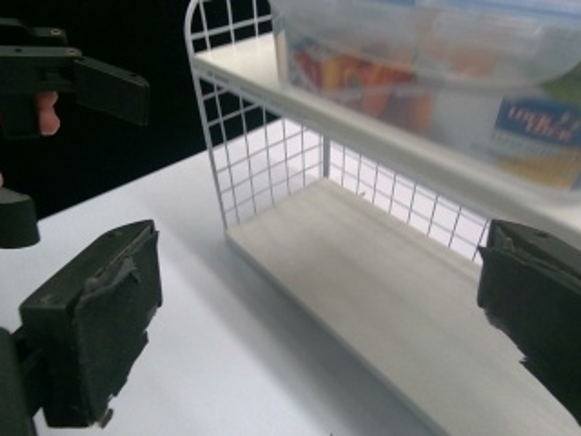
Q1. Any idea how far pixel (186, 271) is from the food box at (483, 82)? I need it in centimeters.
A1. 33.9 centimeters.

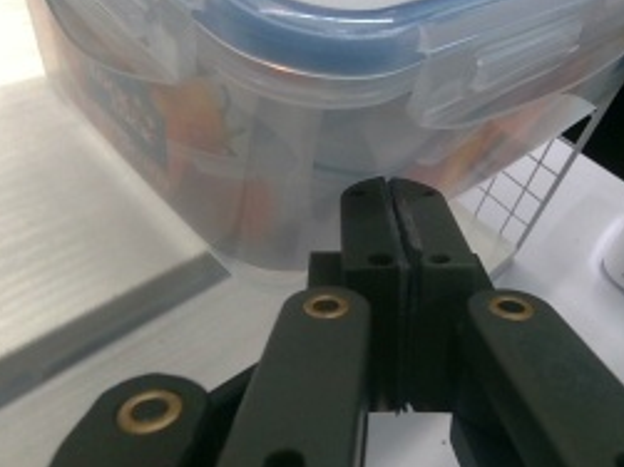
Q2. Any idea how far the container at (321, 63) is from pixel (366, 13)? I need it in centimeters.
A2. 1.2 centimeters.

